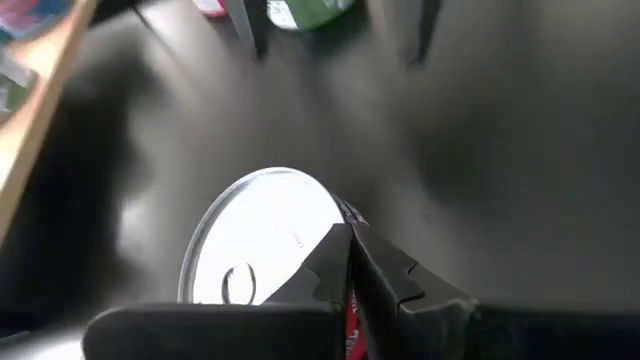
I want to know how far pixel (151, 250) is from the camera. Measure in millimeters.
That's 198 mm.

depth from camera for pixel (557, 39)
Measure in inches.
Estimated at 6.8 in.

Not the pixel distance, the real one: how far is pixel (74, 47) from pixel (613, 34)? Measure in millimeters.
~416 mm

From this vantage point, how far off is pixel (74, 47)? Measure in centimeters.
I'd say 30.9 cm.

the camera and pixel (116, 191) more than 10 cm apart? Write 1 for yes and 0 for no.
1

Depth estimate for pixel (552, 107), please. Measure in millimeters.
It's roughly 154 mm from the lens.

